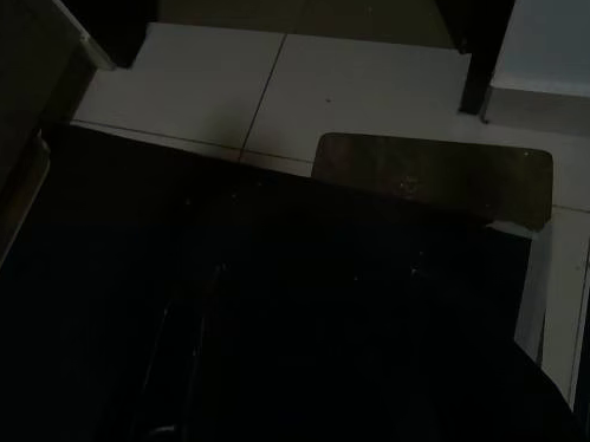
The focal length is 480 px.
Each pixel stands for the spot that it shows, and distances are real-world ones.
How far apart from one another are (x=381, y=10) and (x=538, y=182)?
454 mm

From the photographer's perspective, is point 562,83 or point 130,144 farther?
point 130,144

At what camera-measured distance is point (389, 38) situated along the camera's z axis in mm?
903

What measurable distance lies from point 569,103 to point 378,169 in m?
0.29

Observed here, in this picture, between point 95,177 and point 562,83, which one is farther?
point 95,177

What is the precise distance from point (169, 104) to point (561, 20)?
66.8 cm

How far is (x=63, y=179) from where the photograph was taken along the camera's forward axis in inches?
35.91

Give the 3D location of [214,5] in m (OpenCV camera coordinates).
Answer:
(-0.176, -0.476, 1.035)

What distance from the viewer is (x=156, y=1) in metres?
1.07

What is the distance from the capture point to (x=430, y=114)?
82.2 cm

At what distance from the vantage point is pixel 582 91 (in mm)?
670

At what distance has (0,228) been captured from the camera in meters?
0.86

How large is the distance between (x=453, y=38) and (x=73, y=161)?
751 millimetres

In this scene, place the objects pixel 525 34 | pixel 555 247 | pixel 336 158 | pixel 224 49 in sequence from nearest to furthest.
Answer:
pixel 525 34
pixel 555 247
pixel 336 158
pixel 224 49

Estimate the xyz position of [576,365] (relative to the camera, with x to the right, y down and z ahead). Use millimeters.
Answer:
(381, 196, 657)

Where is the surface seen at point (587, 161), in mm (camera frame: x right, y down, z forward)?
(448, -92, 742)

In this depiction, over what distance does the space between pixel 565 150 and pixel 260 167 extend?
19.40 inches

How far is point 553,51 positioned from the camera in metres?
0.63

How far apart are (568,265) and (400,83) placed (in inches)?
15.97

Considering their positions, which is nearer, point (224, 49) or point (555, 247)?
point (555, 247)

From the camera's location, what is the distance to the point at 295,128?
867 millimetres

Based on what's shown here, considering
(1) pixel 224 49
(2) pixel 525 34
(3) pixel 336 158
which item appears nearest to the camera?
(2) pixel 525 34

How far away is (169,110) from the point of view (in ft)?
3.04
